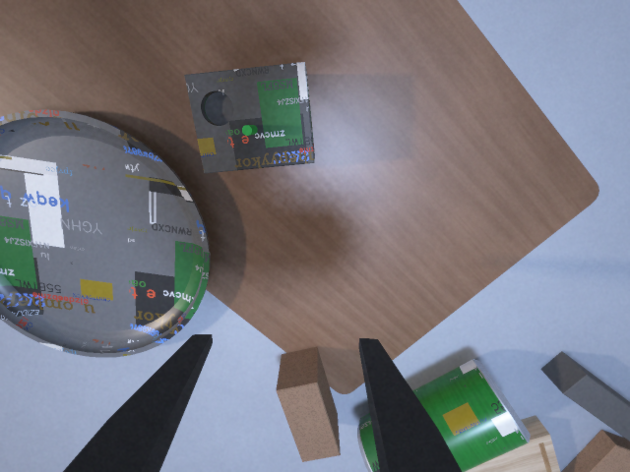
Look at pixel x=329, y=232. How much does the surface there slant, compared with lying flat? Approx. 0°
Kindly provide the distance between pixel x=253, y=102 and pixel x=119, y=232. Approx. 6.0 inches
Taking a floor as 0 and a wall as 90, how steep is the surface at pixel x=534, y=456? Approx. 0°
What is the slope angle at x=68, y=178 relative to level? Approx. 0°
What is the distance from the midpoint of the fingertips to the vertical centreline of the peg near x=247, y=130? Approx. 3.6 inches
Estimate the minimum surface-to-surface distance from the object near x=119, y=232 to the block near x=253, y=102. Approx. 1.1 inches
